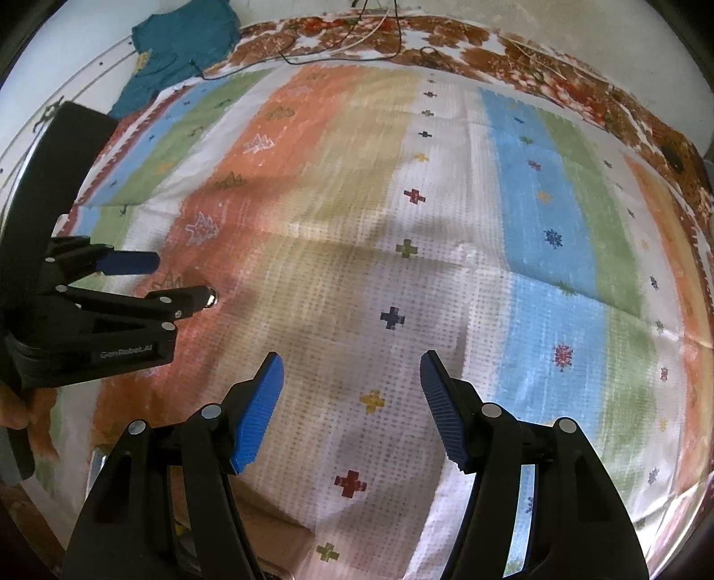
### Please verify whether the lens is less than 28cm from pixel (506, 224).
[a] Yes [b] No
a

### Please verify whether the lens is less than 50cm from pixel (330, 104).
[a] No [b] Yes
b

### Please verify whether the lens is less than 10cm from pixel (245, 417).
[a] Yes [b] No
a

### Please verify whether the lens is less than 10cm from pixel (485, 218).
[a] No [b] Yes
a

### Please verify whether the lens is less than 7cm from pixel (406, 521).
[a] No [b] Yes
a

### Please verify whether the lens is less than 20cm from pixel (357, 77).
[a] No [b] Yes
a

